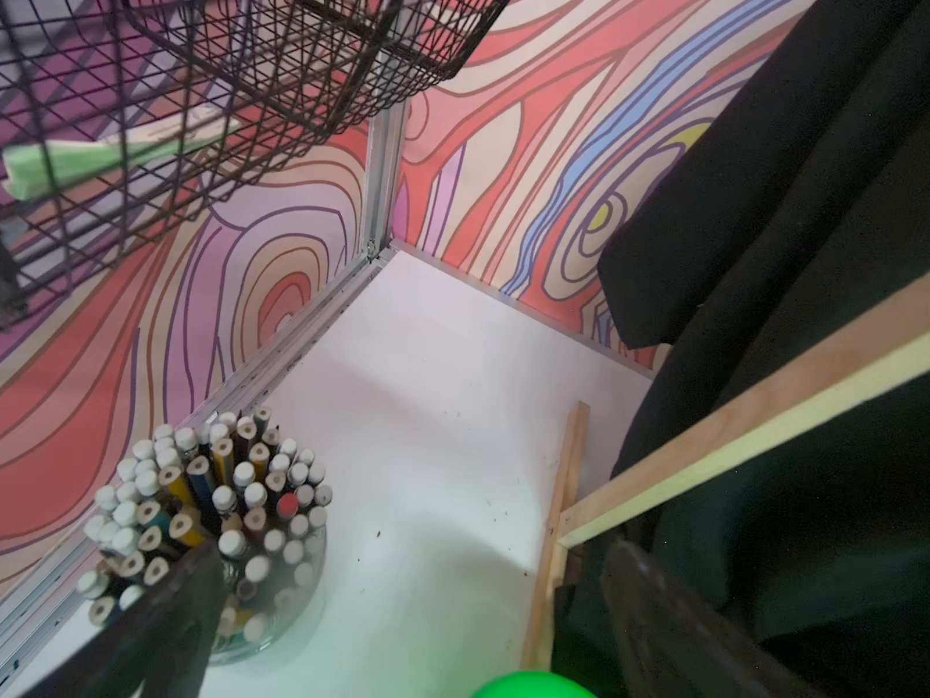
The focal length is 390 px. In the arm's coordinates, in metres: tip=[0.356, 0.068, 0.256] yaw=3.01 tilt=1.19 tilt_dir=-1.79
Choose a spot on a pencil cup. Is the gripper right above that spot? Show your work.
Pencil cup: pixel (212, 513)
Where the gripper would land: (336, 655)
Gap right in the image ~ -0.062 m
Gap up in the image ~ 0.024 m
Image right, in the arm's axes = (cos(yaw), sin(yaw)) = (cos(3.01), sin(3.01)) = (-0.991, 0.131)
Image up, in the arm's axes = (-sin(yaw), cos(yaw)) = (-0.131, -0.991)
Move = gap right * image right + gap up * image up = -0.062 * (-0.991, 0.131) + 0.024 * (-0.131, -0.991) = (0.058, -0.032) m
New position = tip + move = (0.356, 0.068) + (0.058, -0.032) = (0.414, 0.036) m
Length of the move = sqrt(0.058**2 + (-0.032)**2) = 0.066 m
Lined up (within 0.02 m)? 0.066 >= 0.02, so no
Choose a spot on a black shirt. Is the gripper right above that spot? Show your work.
Black shirt: pixel (816, 242)
Where the gripper would land: (336, 655)
Gap right in the image ~ 0.208 m
Gap up in the image ~ 0.143 m
Image right, in the arm's axes = (cos(yaw), sin(yaw)) = (cos(3.01), sin(3.01)) = (-0.991, 0.131)
Image up, in the arm's axes = (-sin(yaw), cos(yaw)) = (-0.131, -0.991)
Move = gap right * image right + gap up * image up = 0.208 * (-0.991, 0.131) + 0.143 * (-0.131, -0.991) = (-0.225, -0.114) m
New position = tip + move = (0.356, 0.068) + (-0.225, -0.114) = (0.131, -0.046) m
Length of the move = sqrt((-0.225)**2 + (-0.114)**2) = 0.252 m
Lined up (within 0.02 m)? 0.252 >= 0.02, so no
